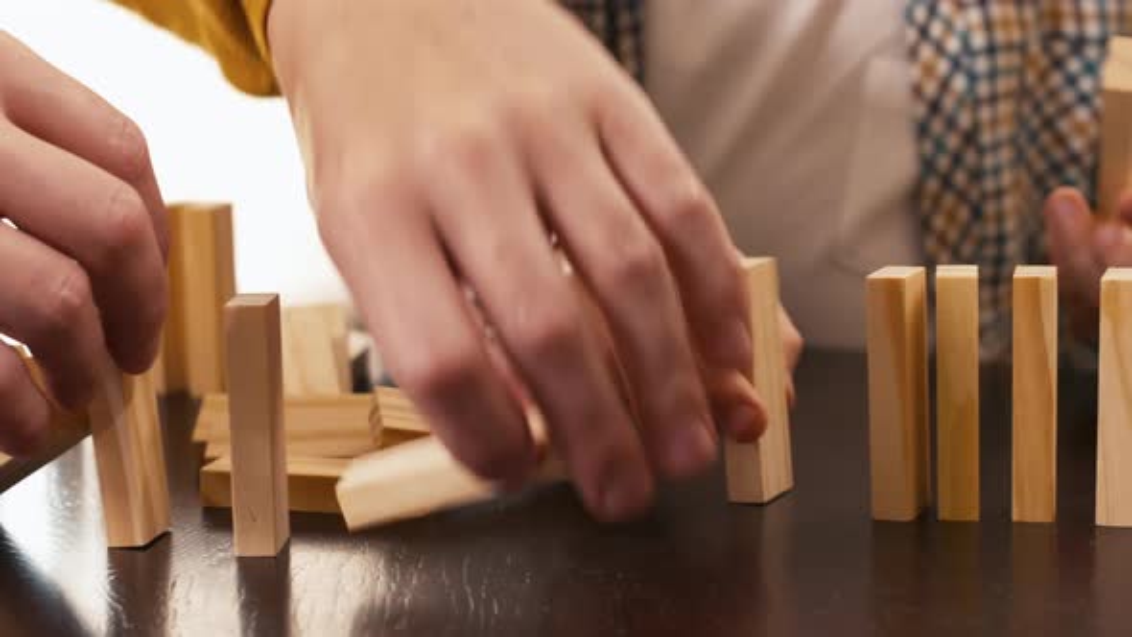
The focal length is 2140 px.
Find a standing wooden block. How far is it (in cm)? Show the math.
Position in the image: (256, 424)
Edges: (252, 294), (261, 555)
Size in pixels = sqrt((261 - 252)^2 + (555 - 294)^2) = 261 px
Actual size ≈ 7.4 cm
Distance = focal length * actual size / size in pixels = 2140 * 7.4 / 261 = 60.7 cm
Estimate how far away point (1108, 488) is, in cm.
61.2
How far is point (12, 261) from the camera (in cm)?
57.8
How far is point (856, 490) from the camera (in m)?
0.649
